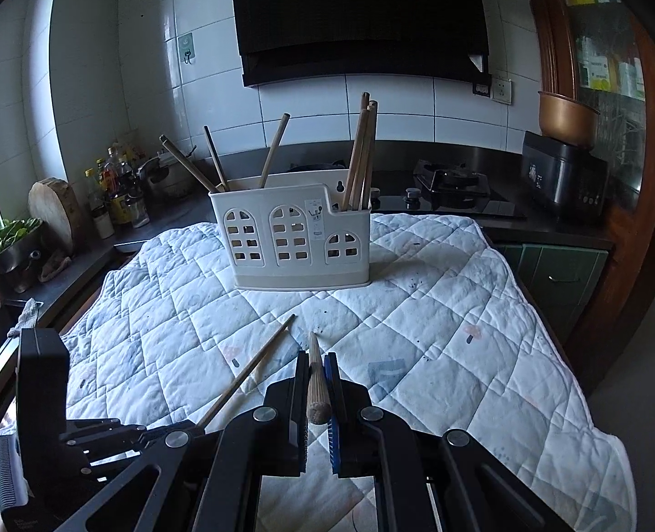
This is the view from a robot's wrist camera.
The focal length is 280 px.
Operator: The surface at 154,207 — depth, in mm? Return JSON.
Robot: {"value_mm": 912}
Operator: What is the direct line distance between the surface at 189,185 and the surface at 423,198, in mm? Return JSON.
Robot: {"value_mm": 847}
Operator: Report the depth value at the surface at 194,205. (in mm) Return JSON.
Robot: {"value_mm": 853}
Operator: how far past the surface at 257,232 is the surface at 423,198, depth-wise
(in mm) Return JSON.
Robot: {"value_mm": 395}
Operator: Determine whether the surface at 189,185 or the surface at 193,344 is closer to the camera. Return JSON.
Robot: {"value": "surface at 193,344"}
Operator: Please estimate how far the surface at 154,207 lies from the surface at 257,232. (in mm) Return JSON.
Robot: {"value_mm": 833}
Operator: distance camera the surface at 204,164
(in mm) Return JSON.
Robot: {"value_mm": 1039}
